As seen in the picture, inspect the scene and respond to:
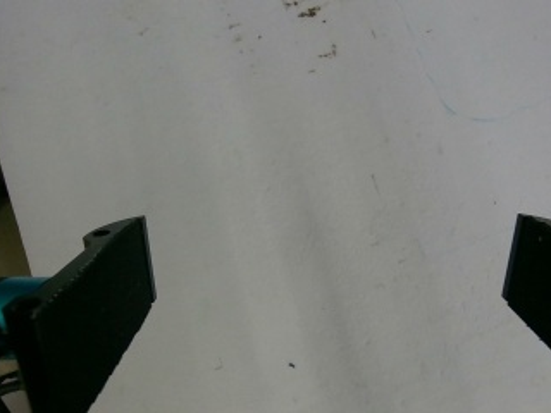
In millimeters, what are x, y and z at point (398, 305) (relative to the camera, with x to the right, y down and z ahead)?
(81, 65, 242)

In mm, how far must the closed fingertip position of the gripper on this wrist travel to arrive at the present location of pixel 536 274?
57

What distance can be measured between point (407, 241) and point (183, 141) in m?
0.165

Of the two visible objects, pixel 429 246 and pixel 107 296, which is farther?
pixel 429 246

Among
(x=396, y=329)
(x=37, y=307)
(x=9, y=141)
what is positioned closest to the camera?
(x=37, y=307)

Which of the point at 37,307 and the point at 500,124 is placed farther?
the point at 500,124

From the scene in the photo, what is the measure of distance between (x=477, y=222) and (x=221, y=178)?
0.174 metres

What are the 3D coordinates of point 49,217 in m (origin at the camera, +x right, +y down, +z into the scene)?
(-0.153, 0.008, 0.257)

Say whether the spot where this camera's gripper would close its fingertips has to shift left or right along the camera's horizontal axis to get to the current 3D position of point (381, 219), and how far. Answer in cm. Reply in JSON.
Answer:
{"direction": "right", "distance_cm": 5.8}

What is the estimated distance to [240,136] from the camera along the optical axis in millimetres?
256

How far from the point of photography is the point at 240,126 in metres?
0.257

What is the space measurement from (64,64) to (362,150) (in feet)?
0.713

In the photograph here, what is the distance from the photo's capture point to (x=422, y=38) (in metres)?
0.258

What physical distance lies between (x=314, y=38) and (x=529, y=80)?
152 mm

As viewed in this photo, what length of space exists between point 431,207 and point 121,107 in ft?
0.730

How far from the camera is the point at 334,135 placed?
254 mm

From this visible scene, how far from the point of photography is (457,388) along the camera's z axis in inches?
9.28

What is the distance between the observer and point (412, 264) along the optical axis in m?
0.244

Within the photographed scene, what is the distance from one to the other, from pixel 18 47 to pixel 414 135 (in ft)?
0.936

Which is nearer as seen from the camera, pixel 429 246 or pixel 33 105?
pixel 429 246

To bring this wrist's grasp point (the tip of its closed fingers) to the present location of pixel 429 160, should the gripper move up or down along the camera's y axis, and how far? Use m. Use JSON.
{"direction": "up", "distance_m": 0.037}

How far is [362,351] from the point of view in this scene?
9.46 inches

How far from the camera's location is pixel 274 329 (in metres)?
0.244

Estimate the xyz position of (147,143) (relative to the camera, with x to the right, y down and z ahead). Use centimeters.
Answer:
(-8.8, -4.3, 25.9)

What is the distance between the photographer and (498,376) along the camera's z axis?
23.5 centimetres

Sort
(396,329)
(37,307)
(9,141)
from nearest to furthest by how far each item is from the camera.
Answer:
1. (37,307)
2. (396,329)
3. (9,141)

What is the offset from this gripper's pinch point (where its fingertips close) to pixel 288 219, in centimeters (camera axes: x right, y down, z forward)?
(-0.4, 0.2, 13.8)
